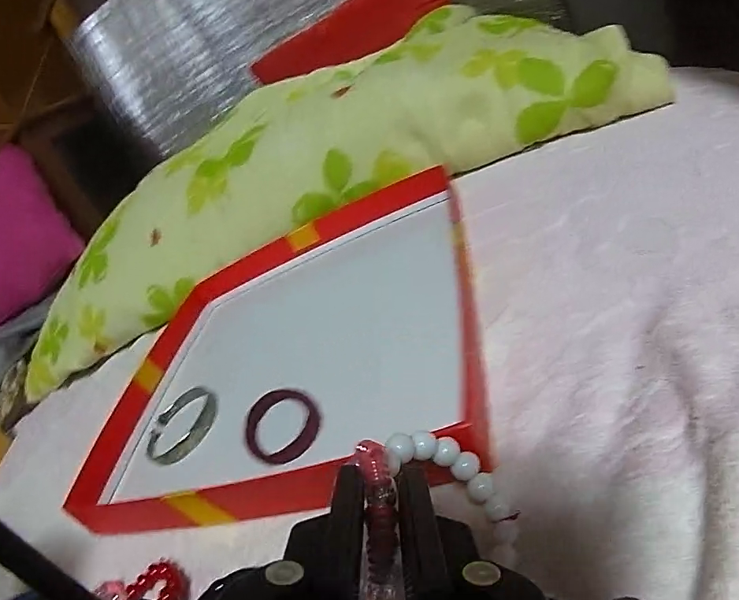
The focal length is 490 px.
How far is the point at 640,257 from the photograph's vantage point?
0.229 metres

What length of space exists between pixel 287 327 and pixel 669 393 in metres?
0.247

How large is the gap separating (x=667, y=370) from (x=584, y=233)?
4.89 inches

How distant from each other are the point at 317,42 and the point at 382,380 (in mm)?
823

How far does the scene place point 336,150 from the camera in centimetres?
42.9

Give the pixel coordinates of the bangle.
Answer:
(182,425)

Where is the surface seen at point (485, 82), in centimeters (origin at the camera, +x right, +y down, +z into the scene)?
(10.0, -19.4, 38.8)

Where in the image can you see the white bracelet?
(446, 461)

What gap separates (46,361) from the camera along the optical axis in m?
0.583

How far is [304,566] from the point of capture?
0.080 meters

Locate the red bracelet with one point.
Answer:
[158,579]

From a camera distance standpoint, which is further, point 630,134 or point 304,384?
point 630,134

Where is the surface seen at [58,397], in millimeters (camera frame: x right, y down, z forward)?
(-434, 124, 563)

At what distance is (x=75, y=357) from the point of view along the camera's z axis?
1.843 feet

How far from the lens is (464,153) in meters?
0.410

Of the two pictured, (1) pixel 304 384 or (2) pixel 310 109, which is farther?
(2) pixel 310 109

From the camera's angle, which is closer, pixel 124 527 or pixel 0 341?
pixel 124 527

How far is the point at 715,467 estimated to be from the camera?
0.385ft

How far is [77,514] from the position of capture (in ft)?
0.794

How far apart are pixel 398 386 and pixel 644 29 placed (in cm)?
96.1
